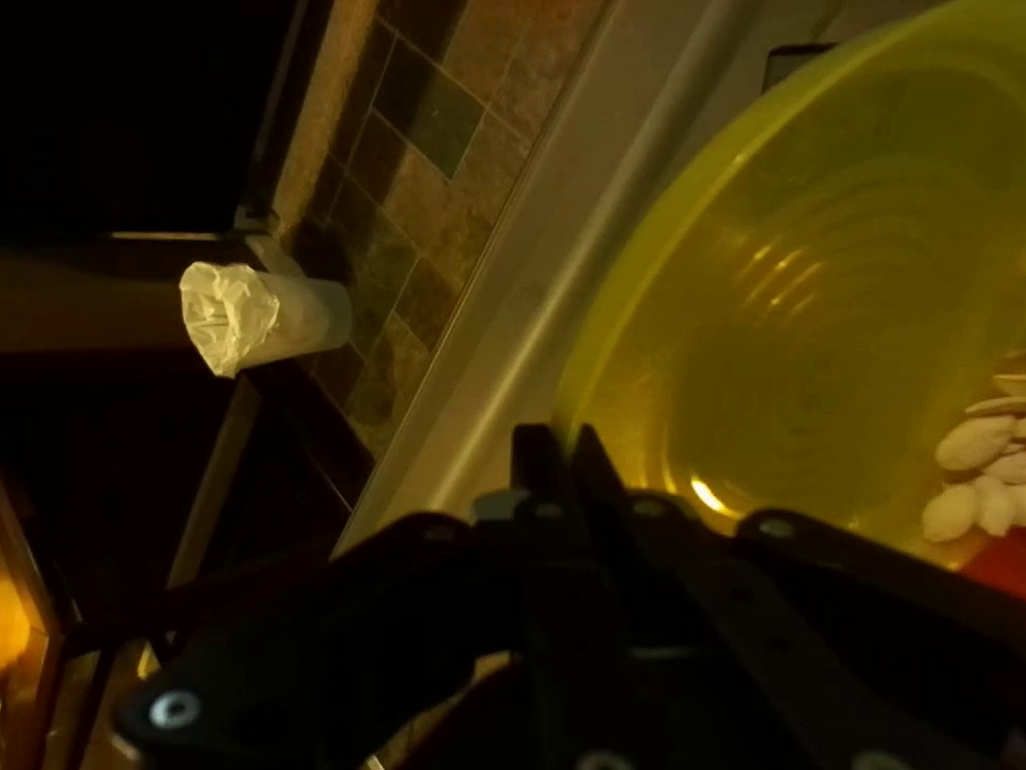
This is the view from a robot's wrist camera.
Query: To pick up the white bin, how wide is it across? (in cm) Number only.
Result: 20.2
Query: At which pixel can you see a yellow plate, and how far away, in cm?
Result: 795,290, 18.8 cm
